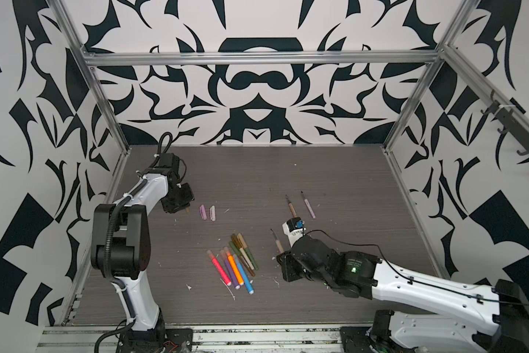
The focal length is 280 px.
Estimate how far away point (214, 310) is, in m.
0.813
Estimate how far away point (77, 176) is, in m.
0.945
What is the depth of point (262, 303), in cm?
82.4
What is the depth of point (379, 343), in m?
0.653
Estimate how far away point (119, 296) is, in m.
0.567
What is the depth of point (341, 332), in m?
0.765
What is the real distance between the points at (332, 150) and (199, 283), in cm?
79.8
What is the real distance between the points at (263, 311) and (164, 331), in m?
0.279
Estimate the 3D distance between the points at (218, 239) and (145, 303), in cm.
38.2
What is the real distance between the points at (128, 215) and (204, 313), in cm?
44.6
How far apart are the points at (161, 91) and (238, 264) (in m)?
0.697
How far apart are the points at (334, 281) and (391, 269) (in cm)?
10.9
